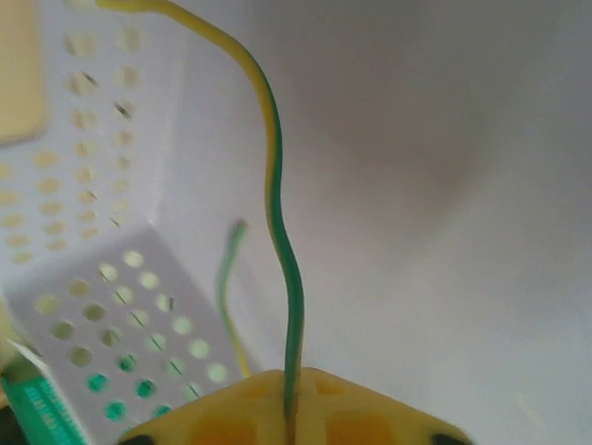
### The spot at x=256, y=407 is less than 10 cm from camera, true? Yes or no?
Yes.

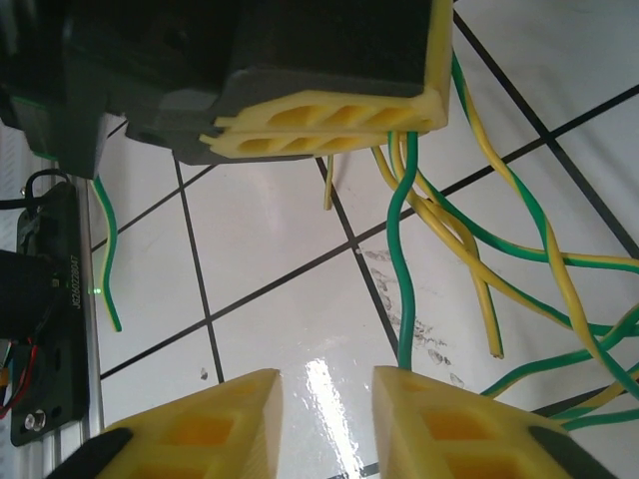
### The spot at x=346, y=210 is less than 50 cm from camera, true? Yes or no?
Yes.

